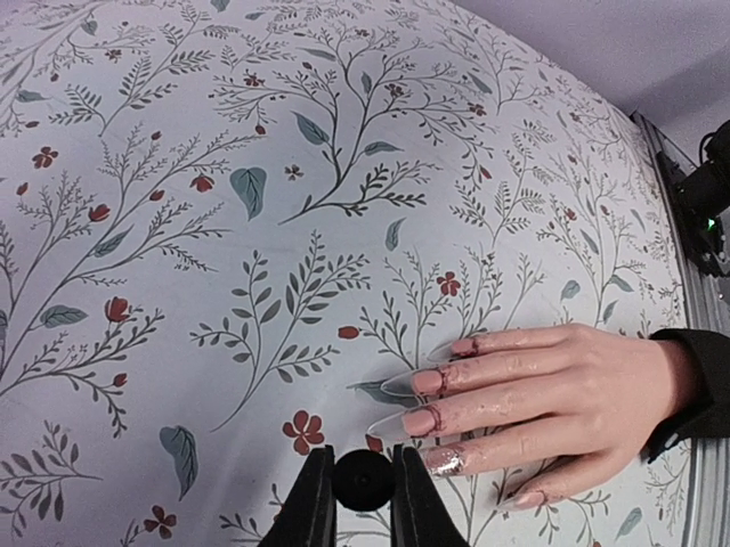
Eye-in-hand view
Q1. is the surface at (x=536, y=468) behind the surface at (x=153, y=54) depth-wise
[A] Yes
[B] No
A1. [B]

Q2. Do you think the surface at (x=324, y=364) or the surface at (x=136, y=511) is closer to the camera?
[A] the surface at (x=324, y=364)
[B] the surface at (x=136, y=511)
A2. [B]

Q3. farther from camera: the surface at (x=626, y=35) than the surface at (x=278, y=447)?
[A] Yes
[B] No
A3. [A]

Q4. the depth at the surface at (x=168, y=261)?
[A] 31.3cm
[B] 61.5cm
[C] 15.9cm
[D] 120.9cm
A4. [C]

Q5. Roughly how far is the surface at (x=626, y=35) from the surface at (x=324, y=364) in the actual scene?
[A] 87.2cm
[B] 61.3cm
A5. [B]

